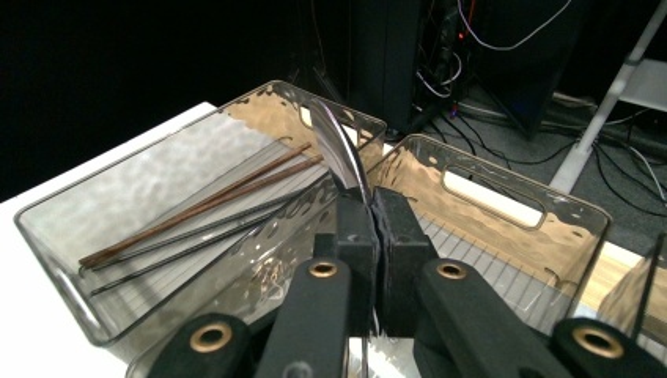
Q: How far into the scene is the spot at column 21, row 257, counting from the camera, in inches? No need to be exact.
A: It's roughly 13 inches from the lens.
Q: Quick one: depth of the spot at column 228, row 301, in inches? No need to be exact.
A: Its depth is about 9 inches.
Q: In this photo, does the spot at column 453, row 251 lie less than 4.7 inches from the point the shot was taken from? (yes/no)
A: No
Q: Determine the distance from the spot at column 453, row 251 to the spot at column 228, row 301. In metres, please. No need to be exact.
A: Straight line: 0.19 metres.
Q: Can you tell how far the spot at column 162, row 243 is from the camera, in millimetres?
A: 315 millimetres, roughly.
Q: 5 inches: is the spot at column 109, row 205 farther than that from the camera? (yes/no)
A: Yes
